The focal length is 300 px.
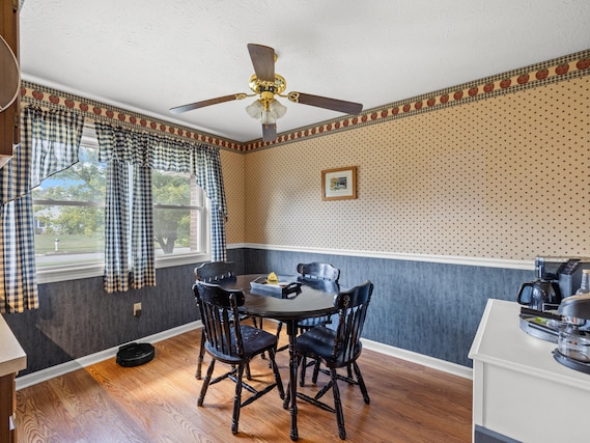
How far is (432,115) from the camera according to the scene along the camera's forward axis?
2.74 m

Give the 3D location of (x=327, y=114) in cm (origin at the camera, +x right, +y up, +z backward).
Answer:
(35, 116, -323)

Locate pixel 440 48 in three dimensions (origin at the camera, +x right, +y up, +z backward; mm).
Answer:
(976, 1167, -2022)

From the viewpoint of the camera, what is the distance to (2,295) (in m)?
2.19

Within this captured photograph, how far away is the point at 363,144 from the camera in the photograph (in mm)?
3176

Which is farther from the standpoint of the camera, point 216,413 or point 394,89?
point 394,89

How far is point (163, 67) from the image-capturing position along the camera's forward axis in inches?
87.5

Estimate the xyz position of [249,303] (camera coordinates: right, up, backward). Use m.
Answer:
(-0.32, -0.56, -2.05)

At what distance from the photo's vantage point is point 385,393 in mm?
2333

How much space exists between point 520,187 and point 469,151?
47cm

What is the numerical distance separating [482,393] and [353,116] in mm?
2769

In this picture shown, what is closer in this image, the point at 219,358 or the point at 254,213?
the point at 219,358

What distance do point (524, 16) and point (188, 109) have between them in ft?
6.88

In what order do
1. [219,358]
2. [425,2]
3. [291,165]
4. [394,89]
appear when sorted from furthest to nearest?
[291,165]
[394,89]
[219,358]
[425,2]

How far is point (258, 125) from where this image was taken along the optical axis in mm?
3522

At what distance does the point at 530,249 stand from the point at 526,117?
3.31 ft

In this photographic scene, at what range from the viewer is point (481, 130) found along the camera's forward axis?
2.49 metres

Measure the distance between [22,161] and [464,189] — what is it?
11.8ft

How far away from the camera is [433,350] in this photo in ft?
8.95

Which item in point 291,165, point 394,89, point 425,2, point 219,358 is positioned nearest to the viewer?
point 425,2

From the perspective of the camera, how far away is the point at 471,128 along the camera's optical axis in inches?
100

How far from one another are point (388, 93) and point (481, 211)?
4.30 feet

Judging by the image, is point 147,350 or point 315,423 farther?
point 147,350
